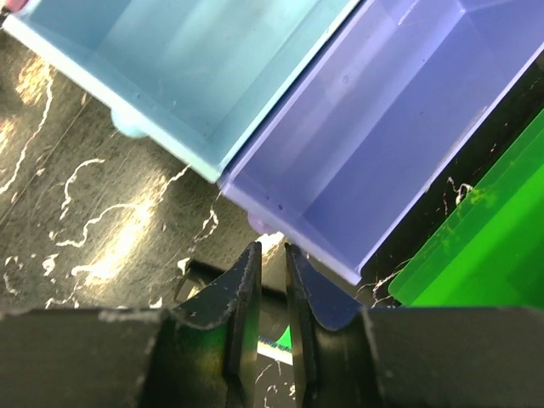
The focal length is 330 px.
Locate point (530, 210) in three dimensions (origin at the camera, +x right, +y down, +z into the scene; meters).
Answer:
(0.197, 0.002, 0.254)

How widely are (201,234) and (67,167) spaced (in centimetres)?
8.0

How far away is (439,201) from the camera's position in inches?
9.34

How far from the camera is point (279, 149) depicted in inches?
7.55

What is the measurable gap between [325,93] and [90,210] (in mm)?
147

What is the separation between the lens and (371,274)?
0.791 ft

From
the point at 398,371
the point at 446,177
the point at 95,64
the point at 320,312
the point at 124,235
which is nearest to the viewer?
the point at 398,371

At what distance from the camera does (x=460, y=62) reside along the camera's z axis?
0.175 metres

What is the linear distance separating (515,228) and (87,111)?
30.3 centimetres

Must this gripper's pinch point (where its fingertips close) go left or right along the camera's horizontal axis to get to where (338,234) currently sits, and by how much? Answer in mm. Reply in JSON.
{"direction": "right", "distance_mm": 34}

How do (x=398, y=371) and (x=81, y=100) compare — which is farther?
(x=81, y=100)

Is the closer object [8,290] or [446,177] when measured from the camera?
[8,290]

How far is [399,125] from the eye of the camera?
0.604 ft

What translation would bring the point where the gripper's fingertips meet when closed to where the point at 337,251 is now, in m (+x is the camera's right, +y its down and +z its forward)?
(0.032, 0.002, 0.011)

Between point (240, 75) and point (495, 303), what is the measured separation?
0.881 feet

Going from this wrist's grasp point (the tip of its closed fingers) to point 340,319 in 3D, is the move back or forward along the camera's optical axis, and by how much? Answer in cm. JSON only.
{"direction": "back", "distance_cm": 8.0}

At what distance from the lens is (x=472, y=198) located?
0.242 meters

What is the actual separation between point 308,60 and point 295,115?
6.4 cm

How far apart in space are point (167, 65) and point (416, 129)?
0.131 metres

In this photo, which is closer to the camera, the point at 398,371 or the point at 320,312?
the point at 398,371

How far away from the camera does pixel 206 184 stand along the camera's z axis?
0.195 m

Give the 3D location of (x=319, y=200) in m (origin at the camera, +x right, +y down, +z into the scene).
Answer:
(0.026, -0.004, 0.200)

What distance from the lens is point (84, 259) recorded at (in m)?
0.190

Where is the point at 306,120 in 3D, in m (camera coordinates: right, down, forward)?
(0.018, -0.050, 0.192)

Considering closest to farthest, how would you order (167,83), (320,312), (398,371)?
(398,371) < (320,312) < (167,83)

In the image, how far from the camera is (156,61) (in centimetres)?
16.5

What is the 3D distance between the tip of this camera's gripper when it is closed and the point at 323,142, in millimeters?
81
